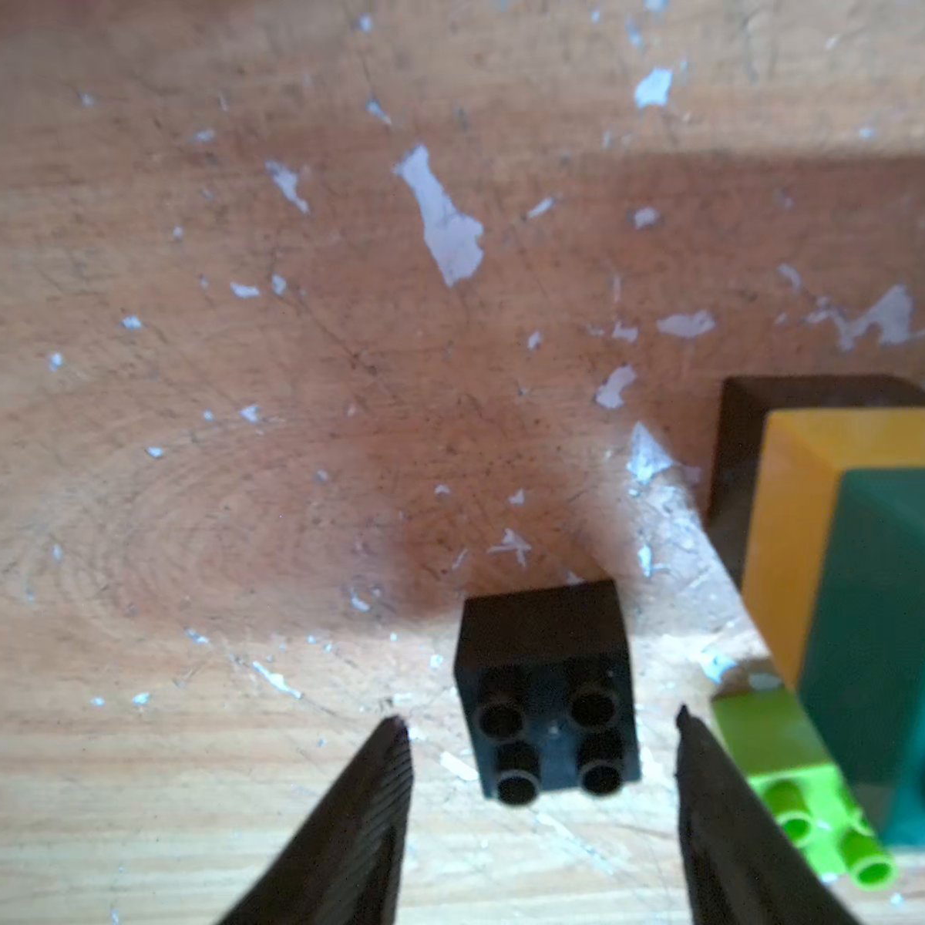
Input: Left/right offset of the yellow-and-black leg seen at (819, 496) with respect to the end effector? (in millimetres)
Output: 34 millimetres to the right
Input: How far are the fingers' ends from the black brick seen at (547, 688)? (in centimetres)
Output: 1.1 centimetres
